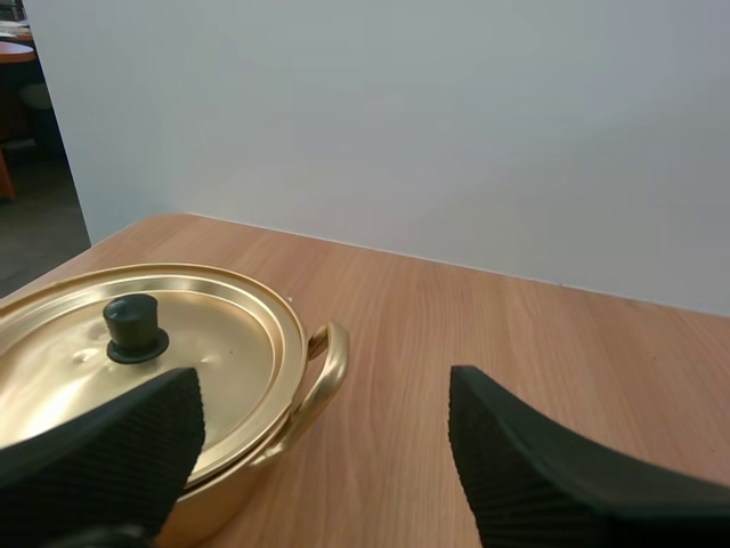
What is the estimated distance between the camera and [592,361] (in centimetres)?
37.2

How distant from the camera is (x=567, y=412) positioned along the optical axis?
317 mm

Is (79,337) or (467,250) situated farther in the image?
(467,250)

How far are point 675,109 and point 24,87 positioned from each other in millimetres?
2984

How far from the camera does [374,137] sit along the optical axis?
44.5 cm

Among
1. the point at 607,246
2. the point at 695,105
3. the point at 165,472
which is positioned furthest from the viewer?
the point at 607,246

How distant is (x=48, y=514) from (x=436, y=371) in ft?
0.96

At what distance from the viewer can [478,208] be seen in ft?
1.52

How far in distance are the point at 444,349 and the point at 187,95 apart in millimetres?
366

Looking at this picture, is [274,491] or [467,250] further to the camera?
[467,250]

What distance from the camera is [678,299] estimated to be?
46.8 centimetres

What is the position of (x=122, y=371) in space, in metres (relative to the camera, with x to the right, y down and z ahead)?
(-0.118, 0.047, 0.208)

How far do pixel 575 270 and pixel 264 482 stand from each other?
38.0 cm

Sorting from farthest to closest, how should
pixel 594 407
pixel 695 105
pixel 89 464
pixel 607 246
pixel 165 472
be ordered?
pixel 607 246, pixel 695 105, pixel 594 407, pixel 165 472, pixel 89 464

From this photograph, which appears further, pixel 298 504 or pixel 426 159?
pixel 426 159

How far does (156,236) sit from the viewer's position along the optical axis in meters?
0.48

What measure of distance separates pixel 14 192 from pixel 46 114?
595mm

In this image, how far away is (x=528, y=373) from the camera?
0.35 m

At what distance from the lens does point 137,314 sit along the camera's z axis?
0.21 m

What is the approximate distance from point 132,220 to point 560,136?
505mm

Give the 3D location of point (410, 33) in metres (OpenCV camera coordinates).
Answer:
(0.033, -0.213, 0.391)

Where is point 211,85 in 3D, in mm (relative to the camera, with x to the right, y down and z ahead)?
(-164, -192, 449)

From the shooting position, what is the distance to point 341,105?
0.43 m
